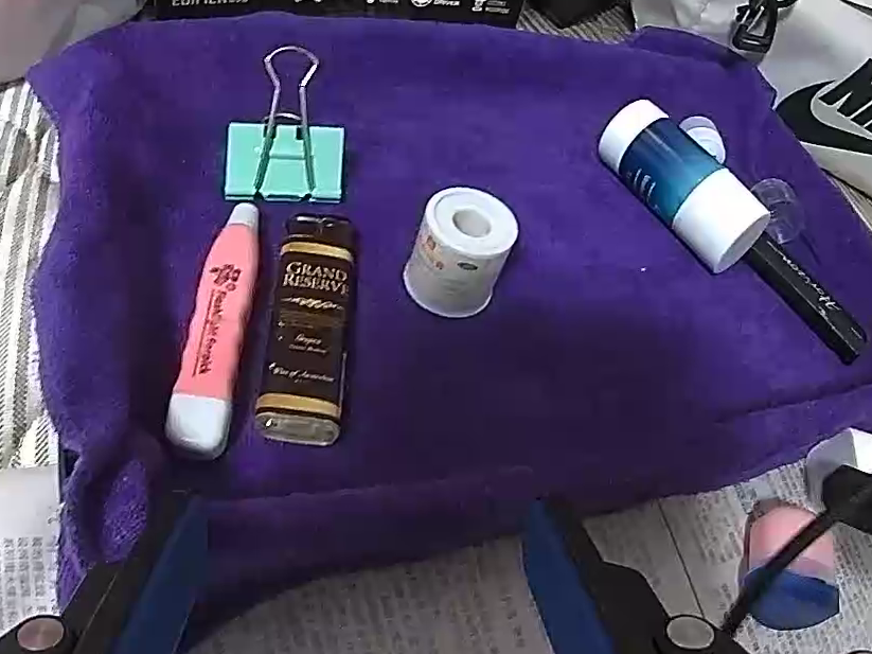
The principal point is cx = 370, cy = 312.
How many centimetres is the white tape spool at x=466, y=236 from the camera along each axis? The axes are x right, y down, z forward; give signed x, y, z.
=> (3.0, -3.0, 18.8)
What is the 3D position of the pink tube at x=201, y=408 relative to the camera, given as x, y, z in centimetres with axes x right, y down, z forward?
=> (-4.2, 1.8, 16.3)
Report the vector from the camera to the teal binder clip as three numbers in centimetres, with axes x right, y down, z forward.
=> (-3.0, -6.3, 22.1)
